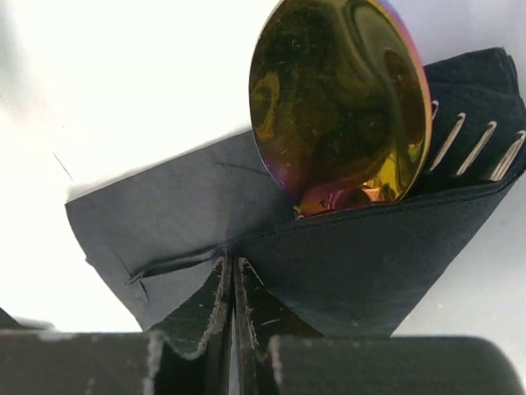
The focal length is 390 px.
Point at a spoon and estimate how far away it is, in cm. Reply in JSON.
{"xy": [342, 112], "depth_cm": 9.2}
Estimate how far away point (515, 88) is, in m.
0.07
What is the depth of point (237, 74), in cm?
11.2
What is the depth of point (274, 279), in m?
0.14
